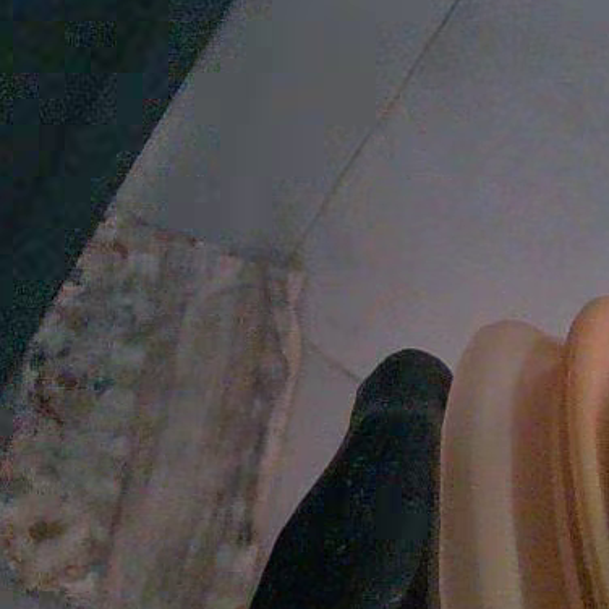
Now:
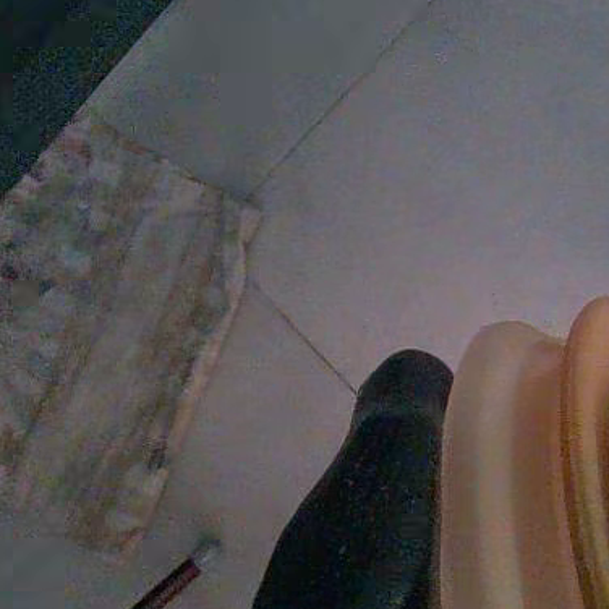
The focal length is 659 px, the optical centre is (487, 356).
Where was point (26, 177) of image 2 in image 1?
[67, 284]
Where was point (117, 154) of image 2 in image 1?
[152, 245]
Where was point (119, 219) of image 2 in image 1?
[164, 307]
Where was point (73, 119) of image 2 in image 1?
[103, 218]
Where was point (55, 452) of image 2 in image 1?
[142, 548]
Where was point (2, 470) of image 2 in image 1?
[93, 576]
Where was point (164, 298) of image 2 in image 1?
[223, 376]
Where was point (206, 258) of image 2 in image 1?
[257, 328]
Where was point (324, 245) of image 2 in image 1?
[371, 292]
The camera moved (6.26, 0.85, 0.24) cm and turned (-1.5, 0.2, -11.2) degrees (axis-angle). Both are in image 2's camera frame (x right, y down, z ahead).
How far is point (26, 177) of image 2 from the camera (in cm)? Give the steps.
In image 1: (67, 284)
Lens distortion: too large to triangulate
Depth ≈ 67.9 cm
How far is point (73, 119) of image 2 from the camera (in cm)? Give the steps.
In image 1: (103, 218)
Lens distortion: too large to triangulate
Depth ≈ 67.5 cm
